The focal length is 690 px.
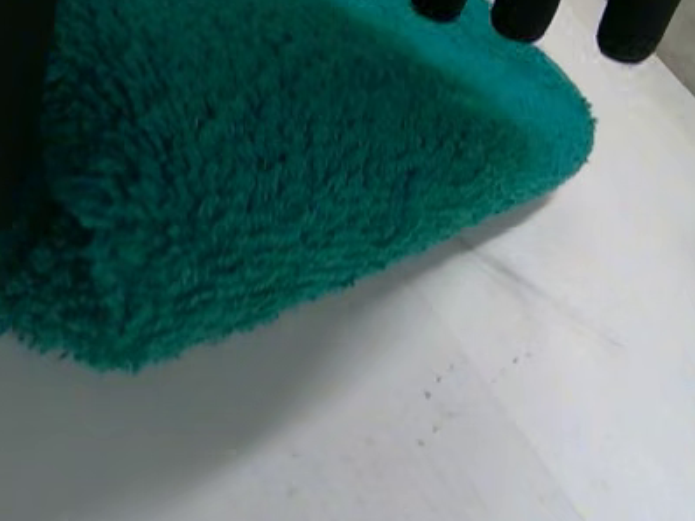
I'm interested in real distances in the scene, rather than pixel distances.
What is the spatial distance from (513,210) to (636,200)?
0.114 m

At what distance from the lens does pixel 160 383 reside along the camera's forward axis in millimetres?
117

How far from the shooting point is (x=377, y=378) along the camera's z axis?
0.147 m

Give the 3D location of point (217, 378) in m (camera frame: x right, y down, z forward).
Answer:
(-0.023, 0.020, 0.123)

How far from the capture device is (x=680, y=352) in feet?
0.809

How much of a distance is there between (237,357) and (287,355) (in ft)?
0.037

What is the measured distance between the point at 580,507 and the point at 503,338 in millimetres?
43

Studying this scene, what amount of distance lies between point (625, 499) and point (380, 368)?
0.077 metres

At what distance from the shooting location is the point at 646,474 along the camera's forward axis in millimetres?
189

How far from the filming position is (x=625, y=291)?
0.814ft

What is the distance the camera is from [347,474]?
0.128 m

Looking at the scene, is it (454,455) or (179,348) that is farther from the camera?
(454,455)

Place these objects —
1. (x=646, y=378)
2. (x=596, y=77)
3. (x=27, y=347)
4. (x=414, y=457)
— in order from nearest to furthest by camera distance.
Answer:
(x=27, y=347), (x=414, y=457), (x=646, y=378), (x=596, y=77)

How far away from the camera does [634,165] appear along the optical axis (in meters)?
0.343

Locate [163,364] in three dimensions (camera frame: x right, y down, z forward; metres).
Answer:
(-0.031, 0.017, 0.119)

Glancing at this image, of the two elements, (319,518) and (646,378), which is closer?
(319,518)

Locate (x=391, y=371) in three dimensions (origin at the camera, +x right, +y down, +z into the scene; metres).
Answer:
(0.009, 0.023, 0.150)

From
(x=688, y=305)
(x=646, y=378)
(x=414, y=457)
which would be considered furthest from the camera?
(x=688, y=305)

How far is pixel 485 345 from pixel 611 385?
0.052 meters

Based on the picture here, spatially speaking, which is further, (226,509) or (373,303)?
(373,303)

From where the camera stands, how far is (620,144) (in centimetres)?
35.0

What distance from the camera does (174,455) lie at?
4.38 inches
